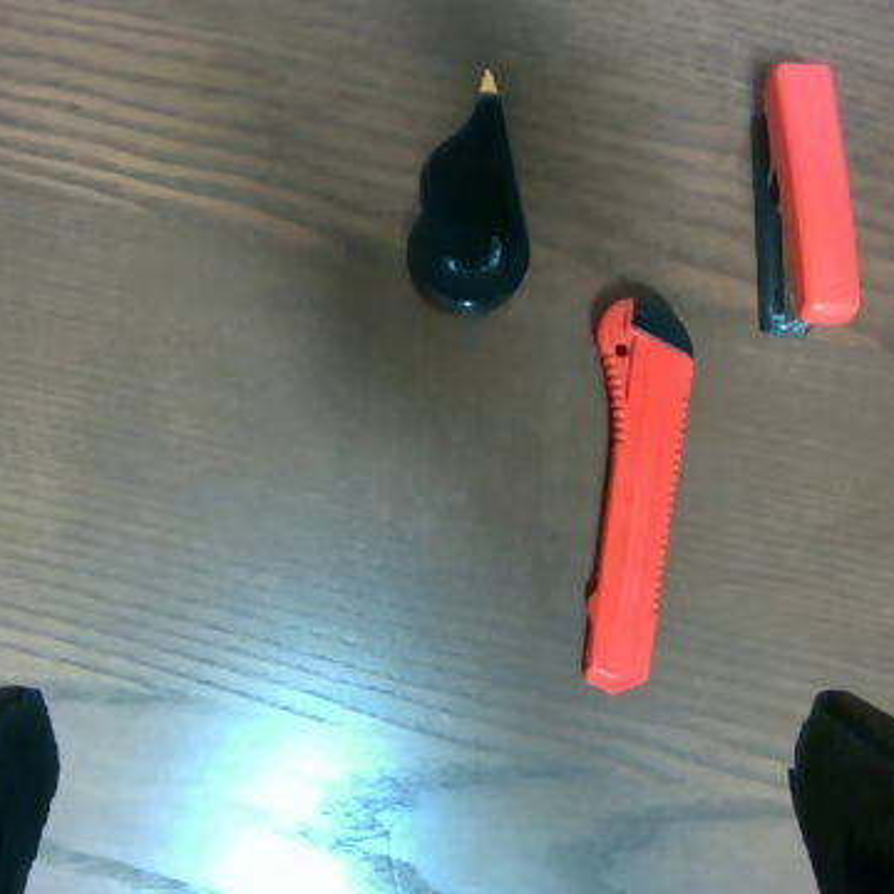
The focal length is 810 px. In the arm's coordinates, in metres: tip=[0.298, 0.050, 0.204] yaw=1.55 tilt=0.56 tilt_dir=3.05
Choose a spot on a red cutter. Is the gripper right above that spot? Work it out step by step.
Red cutter: pixel (641, 336)
Going straight down, the gripper lands at: (388, 595)
Error right in the picture ≈ 0.094 m
Error up in the picture ≈ 0.099 m
Picture right, in the arm's axes = (cos(yaw), sin(yaw)) = (cos(1.55), sin(1.55)) = (0.021, 1.000)
Picture up, in the arm's axes = (-sin(yaw), cos(yaw)) = (-1.000, 0.021)
Move = error right × picture right + error up × picture up = 0.094 × (0.021, 1.000) + 0.099 × (-1.000, 0.021) = (-0.097, 0.096) m
New position = tip + move = (0.298, 0.050) + (-0.097, 0.096) = (0.201, 0.146) m
Length of the move = √((-0.097)² + 0.096²) = 0.136 m
Lined up (within 0.02 m)? 0.136 ≥ 0.02, so no
